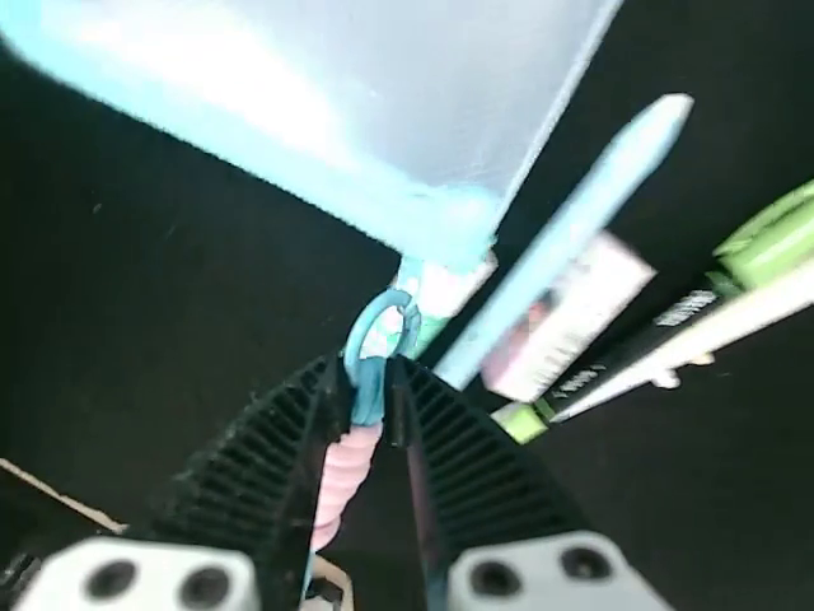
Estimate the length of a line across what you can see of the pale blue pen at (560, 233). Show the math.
Physical size ≈ 1.3 cm
Opposite edges: (549, 223), (581, 251)
Apparent size = sqrt((581 - 549)^2 + (251 - 223)^2) = 43 px
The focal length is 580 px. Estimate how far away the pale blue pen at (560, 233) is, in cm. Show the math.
Depth = focal length * physical size / apparent size = 580 * 1.3 / 43 = 17.5 cm
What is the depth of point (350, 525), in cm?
25.9
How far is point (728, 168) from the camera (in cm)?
17.0
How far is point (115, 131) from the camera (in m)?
0.177
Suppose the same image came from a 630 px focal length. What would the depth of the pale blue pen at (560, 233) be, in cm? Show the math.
Depth = focal length * physical size / apparent size = 630 * 1.3 / 43 = 19.0 cm
